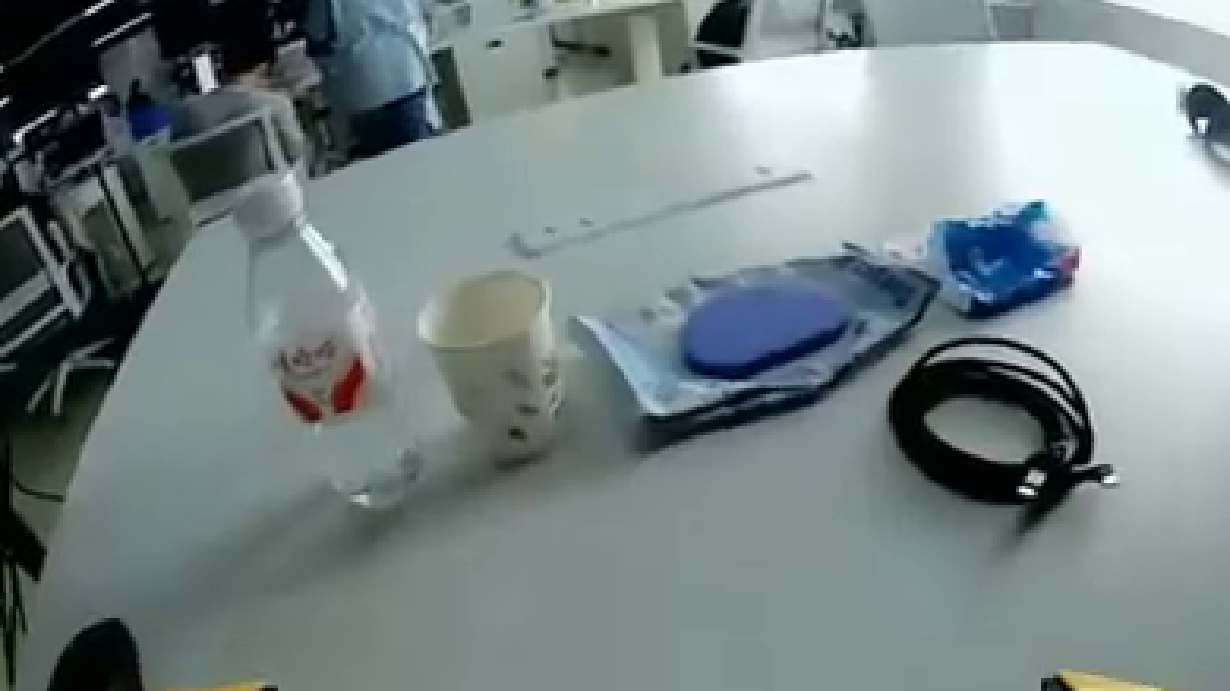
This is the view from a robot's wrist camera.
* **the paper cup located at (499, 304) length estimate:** 101 mm
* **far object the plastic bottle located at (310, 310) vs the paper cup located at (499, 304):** the paper cup
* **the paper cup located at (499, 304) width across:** 57 mm
